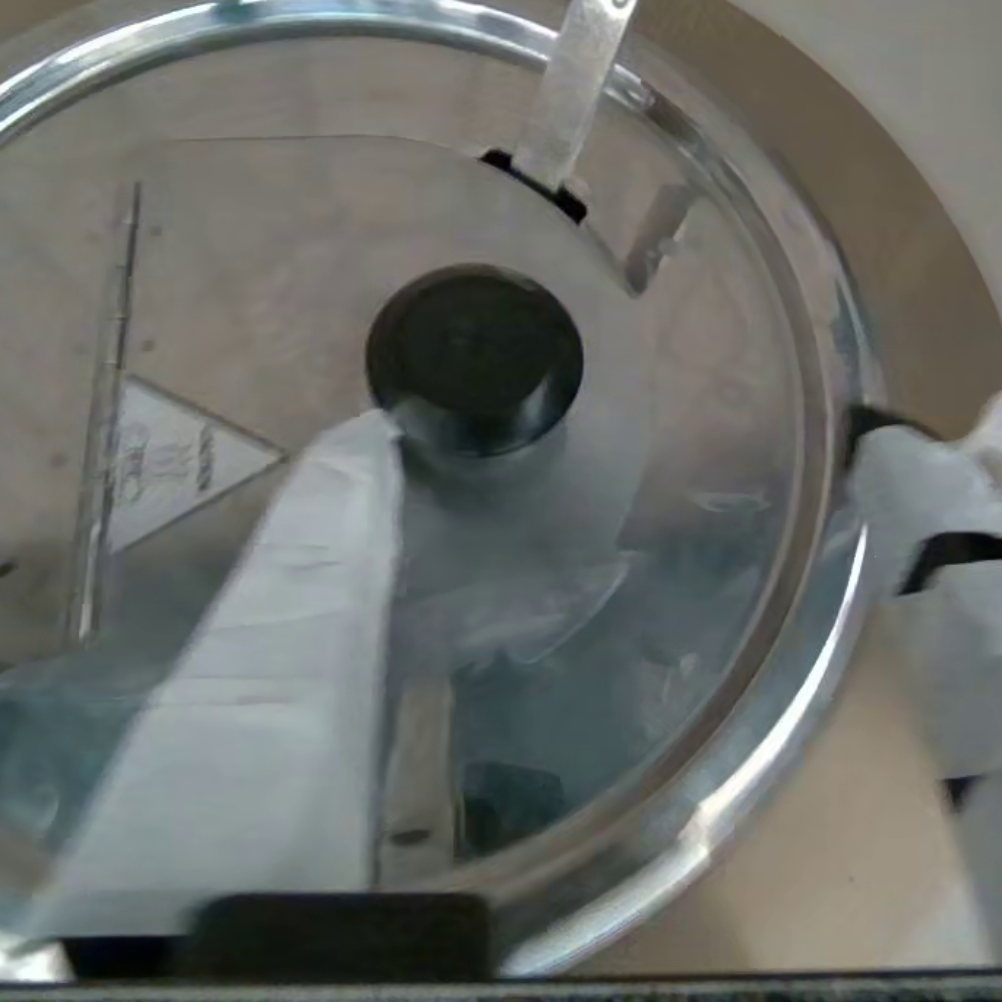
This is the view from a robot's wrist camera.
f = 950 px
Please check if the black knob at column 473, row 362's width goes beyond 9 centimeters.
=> no
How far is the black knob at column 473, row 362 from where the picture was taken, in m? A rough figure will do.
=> 0.19
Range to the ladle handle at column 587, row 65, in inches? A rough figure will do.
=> 8
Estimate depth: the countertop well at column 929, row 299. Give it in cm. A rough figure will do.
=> 23
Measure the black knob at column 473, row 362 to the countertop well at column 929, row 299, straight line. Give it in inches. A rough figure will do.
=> 5
